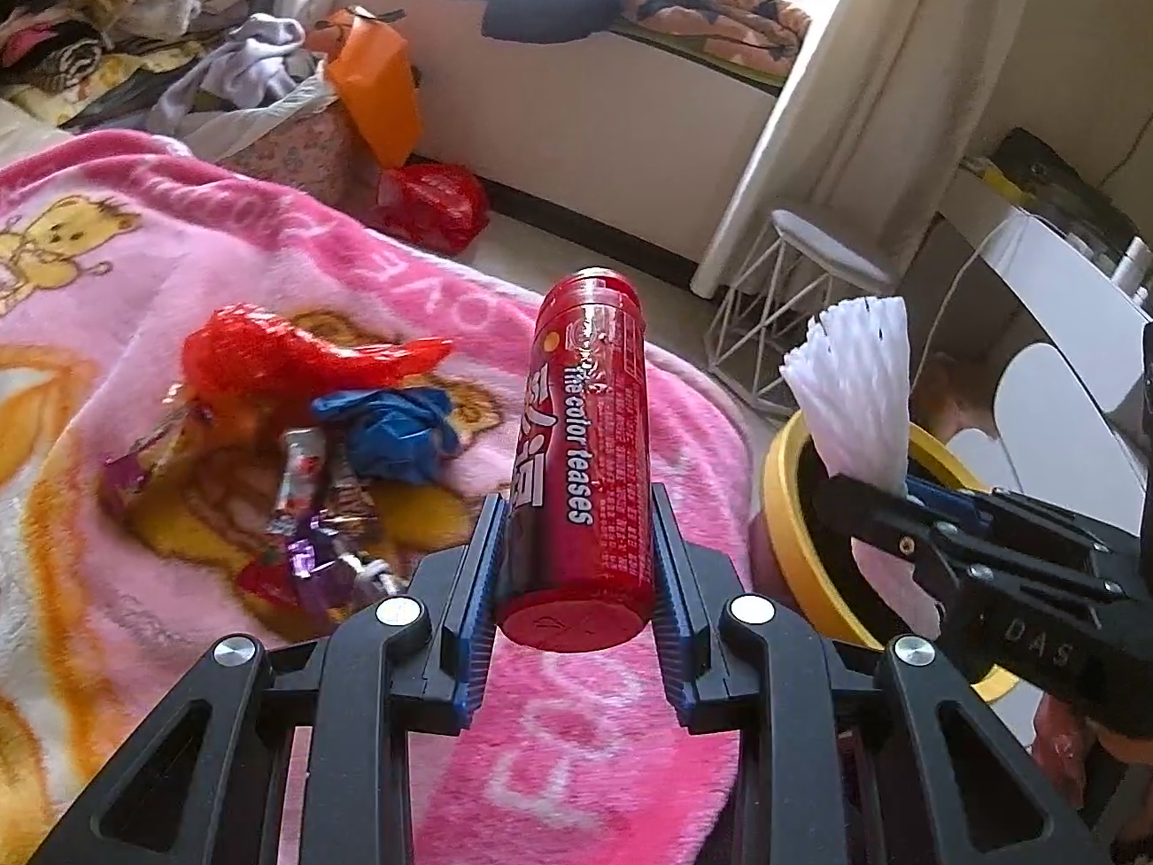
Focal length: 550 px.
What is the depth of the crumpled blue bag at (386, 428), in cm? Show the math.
True size ≈ 4.5 cm
Edge pixels: (384, 390), (389, 481)
Size in the image = √((389 − 384)² + (481 − 390)²) = 91 px
Distance = focal length × true size ÷ size in the image = 550 × 4.5 ÷ 91 = 27.2 cm
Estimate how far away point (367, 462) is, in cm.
24.8
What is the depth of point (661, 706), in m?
0.218
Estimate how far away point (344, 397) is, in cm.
25.0
